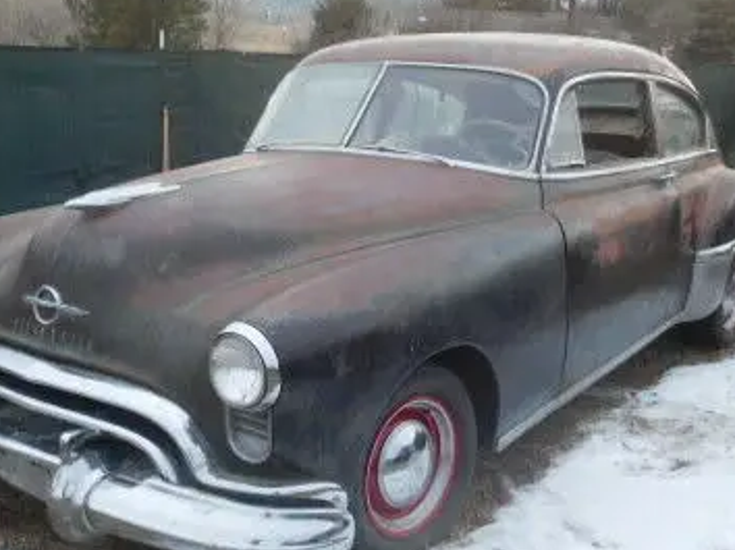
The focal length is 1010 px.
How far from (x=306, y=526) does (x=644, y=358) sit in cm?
345

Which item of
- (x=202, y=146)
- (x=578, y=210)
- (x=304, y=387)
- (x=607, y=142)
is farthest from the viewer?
(x=202, y=146)

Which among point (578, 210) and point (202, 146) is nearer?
point (578, 210)

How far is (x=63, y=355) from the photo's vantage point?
304 centimetres

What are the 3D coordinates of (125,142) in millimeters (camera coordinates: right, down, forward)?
(-2423, -1327, 10165)

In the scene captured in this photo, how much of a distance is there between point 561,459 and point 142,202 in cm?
199

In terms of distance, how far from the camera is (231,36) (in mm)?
35273

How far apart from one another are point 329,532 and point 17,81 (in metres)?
7.85

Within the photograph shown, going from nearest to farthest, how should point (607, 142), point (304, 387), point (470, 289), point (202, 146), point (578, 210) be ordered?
1. point (304, 387)
2. point (470, 289)
3. point (578, 210)
4. point (607, 142)
5. point (202, 146)

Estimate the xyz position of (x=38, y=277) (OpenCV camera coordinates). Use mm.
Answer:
(-1049, 7, 3212)

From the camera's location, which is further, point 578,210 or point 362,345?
point 578,210

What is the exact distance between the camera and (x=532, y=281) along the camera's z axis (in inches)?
142

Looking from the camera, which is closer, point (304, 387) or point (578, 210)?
point (304, 387)

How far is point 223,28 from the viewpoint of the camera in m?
33.9

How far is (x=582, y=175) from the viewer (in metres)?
4.20

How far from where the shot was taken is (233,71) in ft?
35.6

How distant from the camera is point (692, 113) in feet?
18.4

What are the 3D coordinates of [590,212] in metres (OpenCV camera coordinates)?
(0.89, -0.25, 4.10)

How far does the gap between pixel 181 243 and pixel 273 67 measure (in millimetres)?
8138

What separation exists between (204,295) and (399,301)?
1.88ft

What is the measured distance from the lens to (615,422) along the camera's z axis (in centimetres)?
461

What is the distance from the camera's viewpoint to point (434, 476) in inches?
132

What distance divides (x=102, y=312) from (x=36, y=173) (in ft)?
23.1
